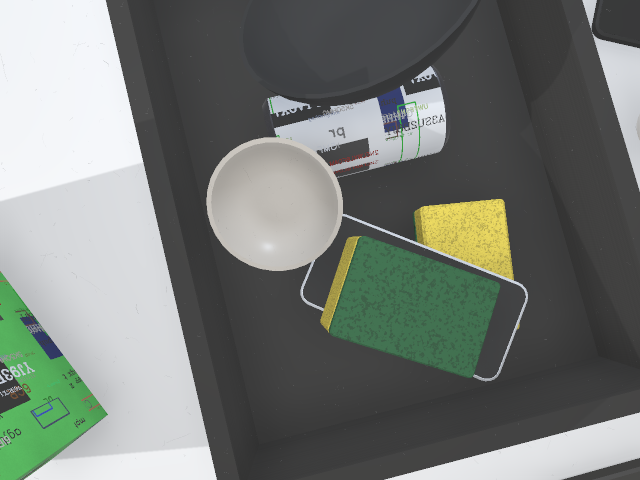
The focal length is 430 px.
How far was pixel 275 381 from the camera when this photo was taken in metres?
0.336

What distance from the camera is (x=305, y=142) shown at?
0.283 meters

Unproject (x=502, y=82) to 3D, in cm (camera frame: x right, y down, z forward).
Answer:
(14.8, -12.8, 35.1)

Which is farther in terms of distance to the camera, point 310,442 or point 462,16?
point 310,442

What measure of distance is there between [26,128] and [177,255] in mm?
197

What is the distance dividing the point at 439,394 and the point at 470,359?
0.088m

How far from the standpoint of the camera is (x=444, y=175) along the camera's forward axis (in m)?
0.347

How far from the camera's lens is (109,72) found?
0.354 m

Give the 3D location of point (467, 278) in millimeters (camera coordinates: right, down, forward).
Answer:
(90, 23, 263)

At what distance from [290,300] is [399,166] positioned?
13.8 centimetres

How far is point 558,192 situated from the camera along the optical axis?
13.25 inches

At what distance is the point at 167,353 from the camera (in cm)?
34.1

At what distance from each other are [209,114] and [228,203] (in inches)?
4.09

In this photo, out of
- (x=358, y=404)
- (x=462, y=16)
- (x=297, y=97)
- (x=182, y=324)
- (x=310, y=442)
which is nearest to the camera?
(x=462, y=16)

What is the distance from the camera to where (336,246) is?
1.045 feet

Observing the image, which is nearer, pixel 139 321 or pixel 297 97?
pixel 297 97

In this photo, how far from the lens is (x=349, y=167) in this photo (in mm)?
301
